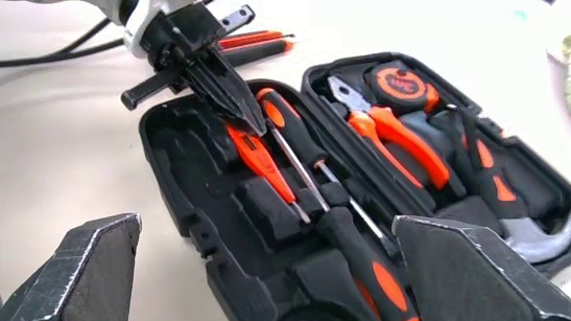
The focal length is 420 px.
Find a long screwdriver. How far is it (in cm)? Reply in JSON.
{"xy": [379, 285], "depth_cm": 24.8}
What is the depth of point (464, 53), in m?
0.458
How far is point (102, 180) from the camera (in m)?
0.293
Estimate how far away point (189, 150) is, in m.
0.309
